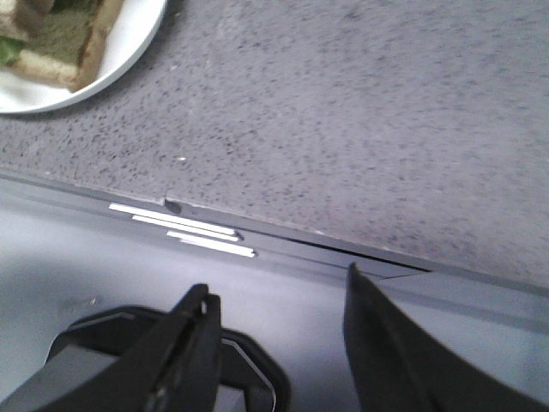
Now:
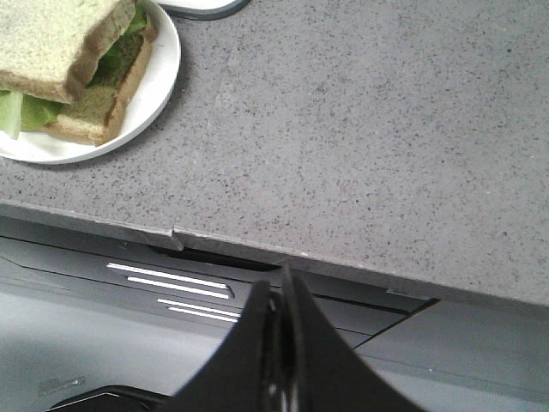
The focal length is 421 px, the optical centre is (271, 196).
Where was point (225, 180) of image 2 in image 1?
[227, 138]
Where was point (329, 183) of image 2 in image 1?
[355, 144]
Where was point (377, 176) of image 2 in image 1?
[416, 136]
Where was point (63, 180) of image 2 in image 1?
[34, 133]
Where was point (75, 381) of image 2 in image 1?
[92, 300]
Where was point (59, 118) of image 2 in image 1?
[23, 54]
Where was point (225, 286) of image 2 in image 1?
[233, 231]
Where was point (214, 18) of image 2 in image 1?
out of view
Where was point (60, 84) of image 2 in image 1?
[8, 16]
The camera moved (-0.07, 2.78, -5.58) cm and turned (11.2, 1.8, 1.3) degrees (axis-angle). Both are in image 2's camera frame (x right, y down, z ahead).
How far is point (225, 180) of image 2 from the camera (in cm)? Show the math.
Match in image 1: (227, 138)
Lens distortion: small
Corrected for the turn = (227, 138) rotated by (-11.2, -1.8, -1.3) degrees = (214, 222)
Disparity in y = 222 − 180 = 42 px
Pixels from centre = 222 − 196 = 26 px
Depth = (focal length × move down − pixels from centre × move ahead) / disparity = (421 × 2.78 − 26 × (-5.58)) / 42 = (1170.38 − (-145.08)) / 42 = 1315.46 / 42 = 31.3 cm
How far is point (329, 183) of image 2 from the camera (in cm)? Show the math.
Match in image 1: (355, 144)
Lens distortion: small
Corrected for the turn = (355, 144) rotated by (-11.2, -1.8, -1.3) degrees = (341, 225)
Disparity in y = 225 − 183 = 42 px
Pixels from centre = 225 − 196 = 29 px
Depth = (focal length × move down − pixels from centre × move ahead) / disparity = (421 × 2.78 − 29 × (-5.58)) / 42 = (1170.38 − (-161.82)) / 42 = 1332.2 / 42 = 31.7 cm
